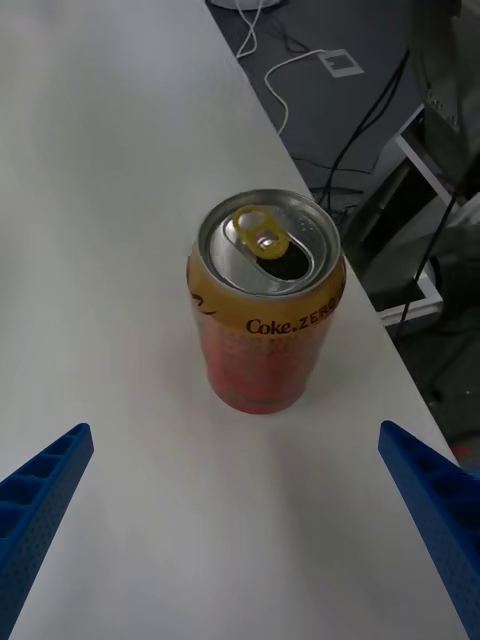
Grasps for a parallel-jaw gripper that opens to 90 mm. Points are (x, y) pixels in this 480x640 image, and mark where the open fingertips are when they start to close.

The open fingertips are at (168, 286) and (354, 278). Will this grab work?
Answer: Yes

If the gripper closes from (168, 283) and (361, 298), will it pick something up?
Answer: Yes

